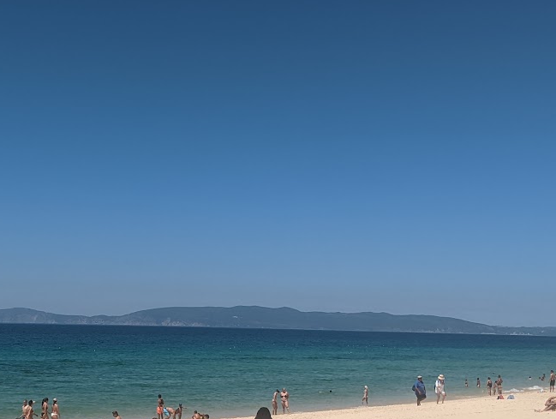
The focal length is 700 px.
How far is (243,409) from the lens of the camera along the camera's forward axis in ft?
109

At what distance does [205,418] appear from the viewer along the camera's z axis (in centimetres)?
2355

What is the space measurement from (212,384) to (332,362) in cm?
3166

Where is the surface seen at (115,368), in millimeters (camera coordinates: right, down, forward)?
(-13218, 13060, 54733)

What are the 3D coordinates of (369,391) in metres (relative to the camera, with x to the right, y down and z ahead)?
(5.48, 11.46, 43.89)

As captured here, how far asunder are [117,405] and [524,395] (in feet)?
72.7

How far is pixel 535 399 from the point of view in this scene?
34280mm

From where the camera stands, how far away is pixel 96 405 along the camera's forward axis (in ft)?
106

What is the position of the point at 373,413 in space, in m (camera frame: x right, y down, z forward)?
(3.82, 8.61, 29.40)

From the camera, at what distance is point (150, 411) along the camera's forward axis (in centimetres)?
3096

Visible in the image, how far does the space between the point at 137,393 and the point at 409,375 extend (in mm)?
29247

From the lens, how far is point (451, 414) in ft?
86.5

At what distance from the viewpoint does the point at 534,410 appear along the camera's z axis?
27.0 meters

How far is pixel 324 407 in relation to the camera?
117 feet

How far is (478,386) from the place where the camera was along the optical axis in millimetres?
48870
